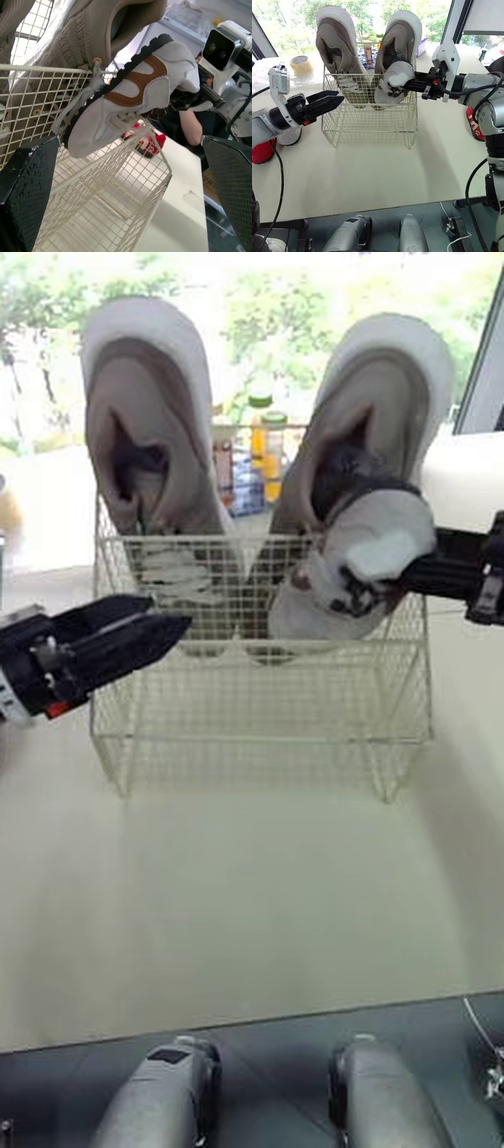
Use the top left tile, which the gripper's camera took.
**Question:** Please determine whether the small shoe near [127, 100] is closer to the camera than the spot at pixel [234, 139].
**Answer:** yes

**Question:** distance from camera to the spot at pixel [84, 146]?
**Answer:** 20.5 centimeters

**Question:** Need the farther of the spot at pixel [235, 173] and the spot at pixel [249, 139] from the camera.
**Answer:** the spot at pixel [249, 139]

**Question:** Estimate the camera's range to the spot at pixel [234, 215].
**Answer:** 7.9 centimeters

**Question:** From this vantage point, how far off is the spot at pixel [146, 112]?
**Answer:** 20.7 centimeters

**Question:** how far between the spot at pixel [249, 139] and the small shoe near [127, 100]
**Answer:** 25.0 centimeters

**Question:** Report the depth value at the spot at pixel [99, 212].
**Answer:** 32.0 centimeters

